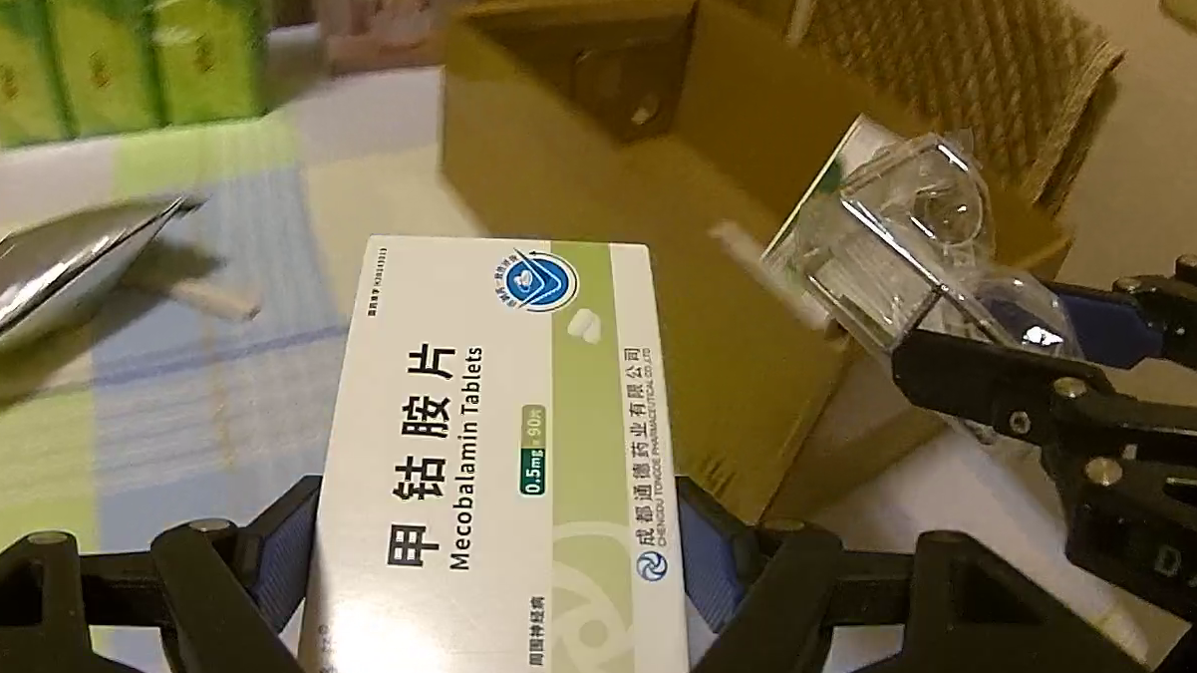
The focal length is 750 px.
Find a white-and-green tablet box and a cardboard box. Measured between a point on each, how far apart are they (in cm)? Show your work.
White-and-green tablet box: at (514, 434), depth ≈ 14.4 cm
Cardboard box: at (614, 194), depth ≈ 32.5 cm
Offset across the image ≈ 8.9 cm
Depth offset = 32.5 − 14.4 = 18.1 cm
Distance = √(offset across the image² + depth offset²) = √(8.9² + 18.1²) = 20.2 cm
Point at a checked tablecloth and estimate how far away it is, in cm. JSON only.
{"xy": [16, 454], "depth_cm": 31.8}
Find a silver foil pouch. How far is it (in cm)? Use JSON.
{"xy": [46, 294], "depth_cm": 34.1}
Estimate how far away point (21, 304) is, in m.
0.33
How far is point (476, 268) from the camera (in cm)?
17.0
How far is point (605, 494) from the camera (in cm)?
13.6
